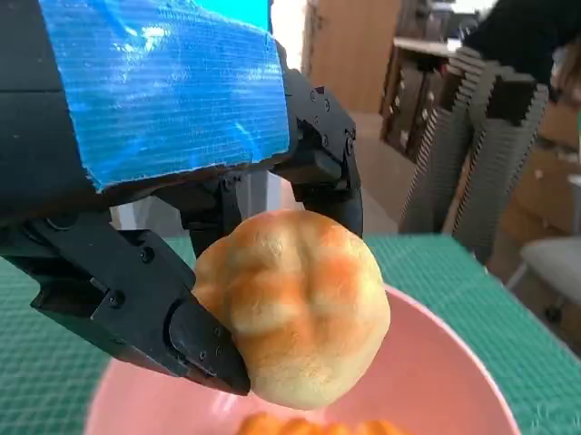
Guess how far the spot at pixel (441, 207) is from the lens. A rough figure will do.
Estimated at 1217 mm.
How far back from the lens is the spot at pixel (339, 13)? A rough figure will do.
Approximately 2587 mm.
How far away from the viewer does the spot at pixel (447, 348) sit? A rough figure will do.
219 mm from the camera.
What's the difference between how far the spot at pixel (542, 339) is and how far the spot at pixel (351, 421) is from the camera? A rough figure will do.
That's about 105 mm.
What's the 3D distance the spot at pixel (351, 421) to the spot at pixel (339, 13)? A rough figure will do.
That's roughly 2891 mm.
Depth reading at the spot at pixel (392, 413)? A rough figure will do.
227 mm.
